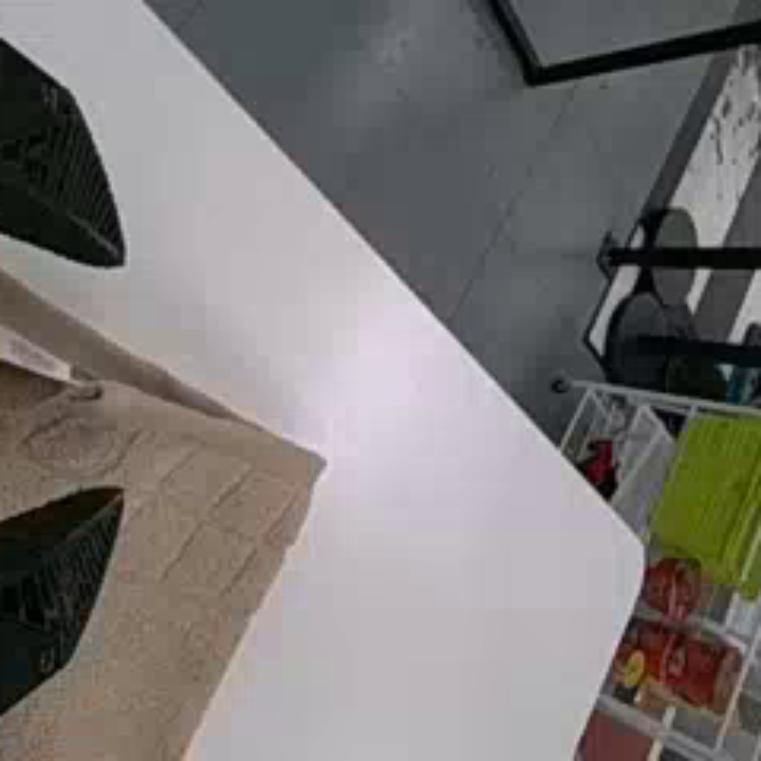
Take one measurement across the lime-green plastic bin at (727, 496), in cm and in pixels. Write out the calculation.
Real span ≈ 33.2 cm
Edges: (703, 566), (754, 419)
Span in pixels = √((754 − 703)² + (566 − 419)²) = 156 px
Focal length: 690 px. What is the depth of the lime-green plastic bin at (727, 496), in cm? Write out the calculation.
Distance = focal length × real span ÷ span in pixels = 690 × 33.2 ÷ 156 = 146.8 cm
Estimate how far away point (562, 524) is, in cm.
45.9
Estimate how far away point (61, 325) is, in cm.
21.4
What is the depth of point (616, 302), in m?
1.999
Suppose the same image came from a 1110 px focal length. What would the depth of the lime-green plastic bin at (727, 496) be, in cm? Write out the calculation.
Distance = focal length × real span ÷ span in pixels = 1110 × 33.2 ÷ 156 = 236.2 cm
